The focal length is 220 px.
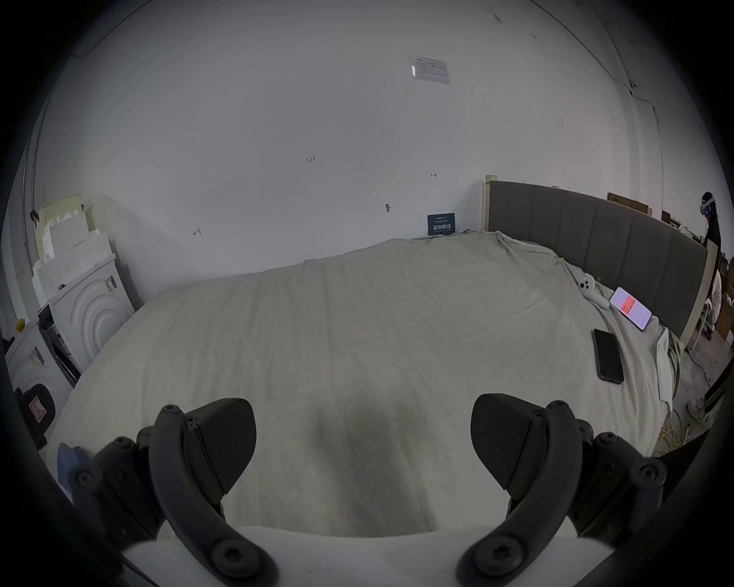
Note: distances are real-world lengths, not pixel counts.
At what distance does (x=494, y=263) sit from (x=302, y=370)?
2.274 ft

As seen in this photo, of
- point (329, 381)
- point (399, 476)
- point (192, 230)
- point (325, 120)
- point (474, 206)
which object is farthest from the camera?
point (474, 206)

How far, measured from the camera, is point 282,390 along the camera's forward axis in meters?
0.34

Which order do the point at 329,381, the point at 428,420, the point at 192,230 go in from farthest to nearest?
the point at 192,230 → the point at 329,381 → the point at 428,420

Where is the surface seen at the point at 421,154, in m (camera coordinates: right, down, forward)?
(0.274, -0.705, 0.933)

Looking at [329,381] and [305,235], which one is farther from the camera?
[305,235]

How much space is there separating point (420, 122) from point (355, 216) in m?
0.61

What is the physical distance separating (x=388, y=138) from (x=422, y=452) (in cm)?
114.9

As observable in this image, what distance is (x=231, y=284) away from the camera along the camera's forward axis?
32.97 inches

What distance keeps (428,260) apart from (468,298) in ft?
0.95

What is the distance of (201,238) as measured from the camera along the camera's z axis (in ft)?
2.83

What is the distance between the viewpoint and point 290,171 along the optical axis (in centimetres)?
84.6

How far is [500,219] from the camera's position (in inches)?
37.62

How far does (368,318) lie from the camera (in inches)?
20.19

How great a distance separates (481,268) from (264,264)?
96.4 centimetres

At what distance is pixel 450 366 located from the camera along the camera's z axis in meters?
0.36

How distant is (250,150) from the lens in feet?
2.46

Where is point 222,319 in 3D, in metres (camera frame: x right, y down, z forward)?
(-0.444, 0.077, 0.571)

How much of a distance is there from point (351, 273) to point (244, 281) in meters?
0.49

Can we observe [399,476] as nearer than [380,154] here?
Yes

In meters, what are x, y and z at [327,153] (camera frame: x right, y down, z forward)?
(-0.183, -0.642, 0.846)

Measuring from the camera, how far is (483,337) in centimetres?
40.8

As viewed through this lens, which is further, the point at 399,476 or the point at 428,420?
the point at 428,420
